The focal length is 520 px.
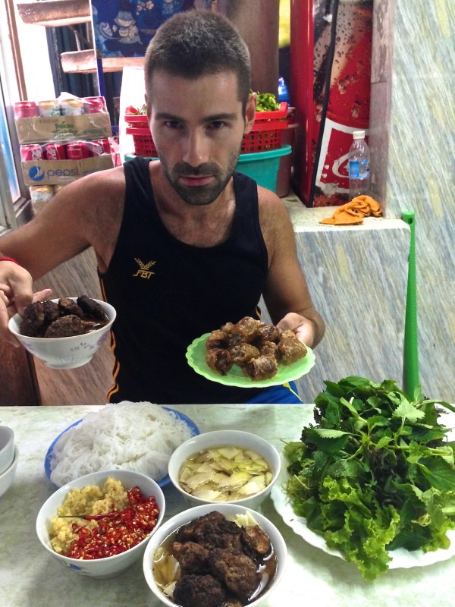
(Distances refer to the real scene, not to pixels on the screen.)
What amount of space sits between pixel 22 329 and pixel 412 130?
2222 millimetres

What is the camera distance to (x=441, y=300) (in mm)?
2980

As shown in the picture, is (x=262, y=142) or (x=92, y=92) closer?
(x=262, y=142)

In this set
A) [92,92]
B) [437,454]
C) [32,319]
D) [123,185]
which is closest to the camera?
[437,454]

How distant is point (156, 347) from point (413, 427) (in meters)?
1.10

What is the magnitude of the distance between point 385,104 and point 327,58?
41 centimetres

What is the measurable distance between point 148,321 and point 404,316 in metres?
1.54

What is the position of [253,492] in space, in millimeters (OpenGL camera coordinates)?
(57, -413, -1146)

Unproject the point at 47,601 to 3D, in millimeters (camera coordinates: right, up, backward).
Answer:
(-344, -569, -1000)

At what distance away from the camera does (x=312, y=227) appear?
8.98ft

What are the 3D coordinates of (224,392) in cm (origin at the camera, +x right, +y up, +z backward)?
(-1, -35, -208)

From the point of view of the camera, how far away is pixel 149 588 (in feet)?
3.19

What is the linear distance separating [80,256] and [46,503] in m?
1.78

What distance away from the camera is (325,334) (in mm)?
2875

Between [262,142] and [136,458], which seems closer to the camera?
[136,458]

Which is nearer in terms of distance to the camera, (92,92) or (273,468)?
(273,468)

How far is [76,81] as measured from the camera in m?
4.11

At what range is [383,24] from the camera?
8.75 feet

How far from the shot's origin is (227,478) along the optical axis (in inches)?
47.7

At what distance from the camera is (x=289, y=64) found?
11.6ft

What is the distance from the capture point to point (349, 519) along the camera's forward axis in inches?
41.9

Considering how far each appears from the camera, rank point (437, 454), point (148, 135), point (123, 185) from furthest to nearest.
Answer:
1. point (148, 135)
2. point (123, 185)
3. point (437, 454)

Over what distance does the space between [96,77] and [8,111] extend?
732mm
